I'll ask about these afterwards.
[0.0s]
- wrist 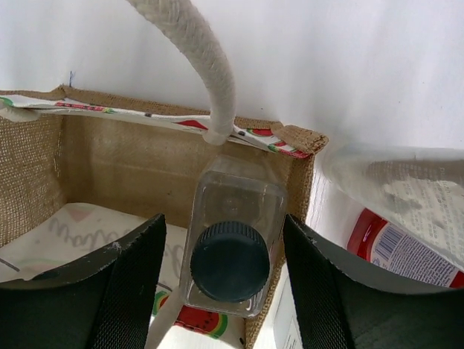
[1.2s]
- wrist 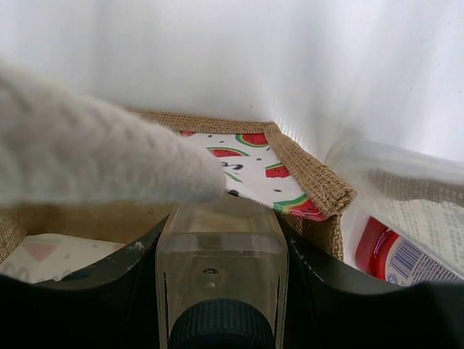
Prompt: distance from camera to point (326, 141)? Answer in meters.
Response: It's roughly 0.254 m from the lens.

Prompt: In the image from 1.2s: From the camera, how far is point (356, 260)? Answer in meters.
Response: Depth: 0.282 m.

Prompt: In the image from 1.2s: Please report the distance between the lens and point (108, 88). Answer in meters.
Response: About 0.233 m.

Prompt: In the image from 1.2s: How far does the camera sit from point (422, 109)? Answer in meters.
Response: Roughly 0.251 m.

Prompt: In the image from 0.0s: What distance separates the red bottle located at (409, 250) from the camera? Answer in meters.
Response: 0.231 m.

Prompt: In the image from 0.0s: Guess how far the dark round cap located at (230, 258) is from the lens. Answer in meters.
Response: The camera is 0.129 m from the dark round cap located at (230, 258).

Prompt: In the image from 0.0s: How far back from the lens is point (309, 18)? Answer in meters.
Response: 0.275 m.

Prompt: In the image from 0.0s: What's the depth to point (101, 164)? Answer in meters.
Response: Depth: 0.300 m.

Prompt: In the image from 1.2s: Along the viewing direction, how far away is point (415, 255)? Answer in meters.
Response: 0.215 m, roughly.

